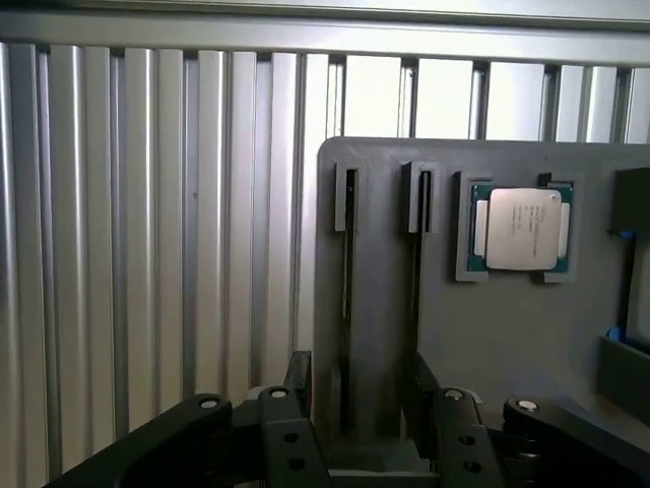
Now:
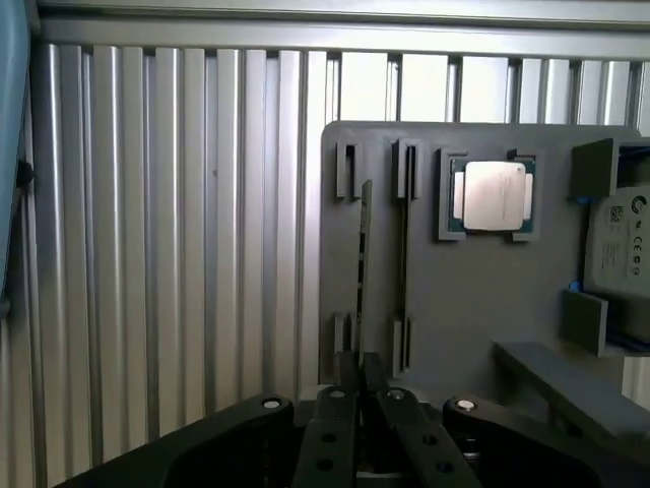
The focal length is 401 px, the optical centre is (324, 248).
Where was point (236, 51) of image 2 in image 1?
[220, 53]
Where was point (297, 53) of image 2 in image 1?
[293, 56]
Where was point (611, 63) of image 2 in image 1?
out of view
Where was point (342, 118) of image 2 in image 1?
[345, 131]
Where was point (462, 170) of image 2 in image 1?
[486, 198]
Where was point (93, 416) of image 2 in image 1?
[55, 470]
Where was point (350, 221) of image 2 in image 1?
[352, 254]
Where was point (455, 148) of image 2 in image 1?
[477, 172]
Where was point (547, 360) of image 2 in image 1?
hidden
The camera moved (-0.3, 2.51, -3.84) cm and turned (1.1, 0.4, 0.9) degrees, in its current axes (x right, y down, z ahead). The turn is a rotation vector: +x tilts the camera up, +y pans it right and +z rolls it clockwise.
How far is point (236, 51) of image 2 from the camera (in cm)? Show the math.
Same point in image 1: (220, 53)
Lens distortion: small
Without the rotation = (220, 53) rotated by (-1.1, -0.4, -0.9) degrees = (215, 64)
Parallax in x = 215 − 236 = -21 px
Pixels from centre = 215 − 324 = -109 px
Depth = (focal length × move right − pixels from centre × move ahead) / parallax = (401 × (-0.3) − (-109) × (-3.84)) / (-21) = (-120.3 − 418.56) / (-21) = -538.86 / (-21) = 25.7 cm
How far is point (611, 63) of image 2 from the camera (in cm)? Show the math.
Same point in image 1: out of view, so can't triangulate
Estimated depth ≈ 26.1 cm
